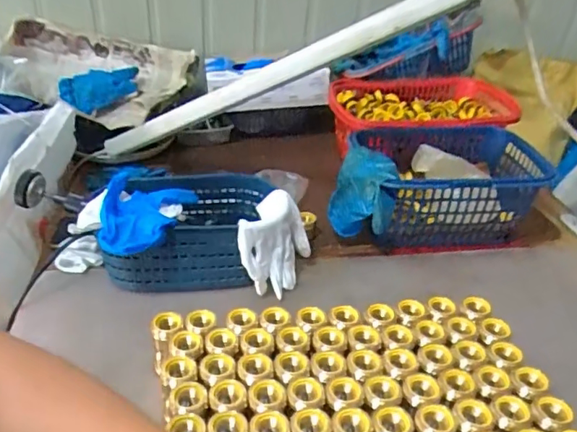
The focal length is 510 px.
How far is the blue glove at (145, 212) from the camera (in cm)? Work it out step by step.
Opposite edges: (113, 176), (197, 202)
Real size ~ 10.4 cm
Size in the image = sqrt((197 - 113)**2 + (202 - 176)**2) = 88 px
Depth = focal length * real size / size in the image = 510 * 10.4 / 88 = 60.3 cm
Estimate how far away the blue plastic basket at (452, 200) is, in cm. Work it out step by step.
Opposite edges: (350, 137), (554, 176)
Real size ~ 30.0 cm
Size in the image = sqrt((554 - 350)**2 + (176 - 137)**2) = 208 px
Depth = focal length * real size / size in the image = 510 * 30.0 / 208 = 73.6 cm
